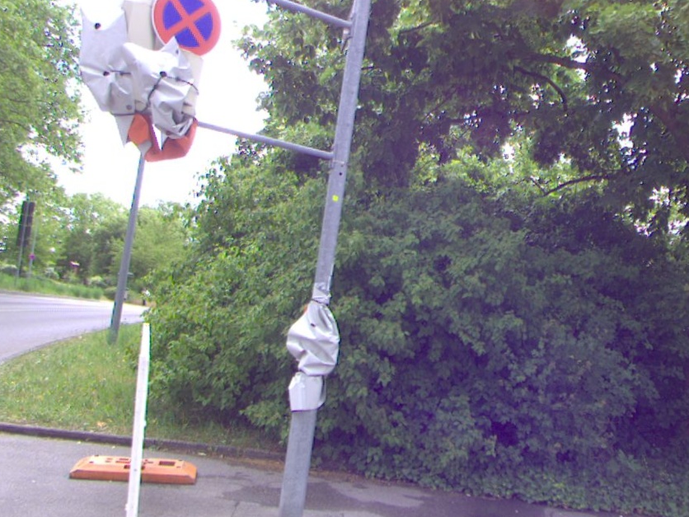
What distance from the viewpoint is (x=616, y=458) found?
338 inches

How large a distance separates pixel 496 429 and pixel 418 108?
414 centimetres

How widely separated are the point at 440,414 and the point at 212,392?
7.53 ft

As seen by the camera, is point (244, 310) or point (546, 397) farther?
point (244, 310)

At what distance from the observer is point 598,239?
11.3m

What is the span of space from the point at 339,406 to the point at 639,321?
3.96 meters

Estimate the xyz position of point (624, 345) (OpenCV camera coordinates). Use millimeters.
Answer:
(3186, 946, 8925)

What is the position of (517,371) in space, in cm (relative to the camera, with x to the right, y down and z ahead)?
(155, 97, 712)

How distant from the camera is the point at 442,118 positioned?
9.62 metres

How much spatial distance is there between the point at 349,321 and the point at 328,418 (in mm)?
1035

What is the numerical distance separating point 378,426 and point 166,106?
3.65 m

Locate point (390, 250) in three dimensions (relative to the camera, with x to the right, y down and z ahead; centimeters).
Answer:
(42, -7, 726)

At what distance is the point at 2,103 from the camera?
1287 inches

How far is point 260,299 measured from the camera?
24.9ft

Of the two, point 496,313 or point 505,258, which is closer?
point 505,258

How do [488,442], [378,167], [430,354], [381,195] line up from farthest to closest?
[381,195]
[378,167]
[430,354]
[488,442]

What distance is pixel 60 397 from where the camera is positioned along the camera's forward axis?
8.86m

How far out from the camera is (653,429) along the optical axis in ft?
32.6

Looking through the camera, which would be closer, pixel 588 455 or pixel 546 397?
pixel 546 397

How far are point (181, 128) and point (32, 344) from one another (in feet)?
39.0

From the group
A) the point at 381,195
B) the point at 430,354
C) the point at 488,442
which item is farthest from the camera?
the point at 381,195

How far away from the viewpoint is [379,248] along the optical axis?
7.23 m

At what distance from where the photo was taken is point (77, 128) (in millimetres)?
37482
